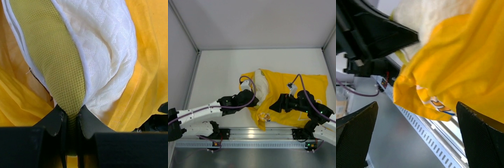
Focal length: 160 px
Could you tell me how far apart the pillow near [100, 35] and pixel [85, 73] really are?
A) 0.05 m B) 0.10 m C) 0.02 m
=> A
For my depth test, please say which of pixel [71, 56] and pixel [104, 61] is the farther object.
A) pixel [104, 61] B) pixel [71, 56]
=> A
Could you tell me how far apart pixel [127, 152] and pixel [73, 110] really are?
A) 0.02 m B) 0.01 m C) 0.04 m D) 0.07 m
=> D
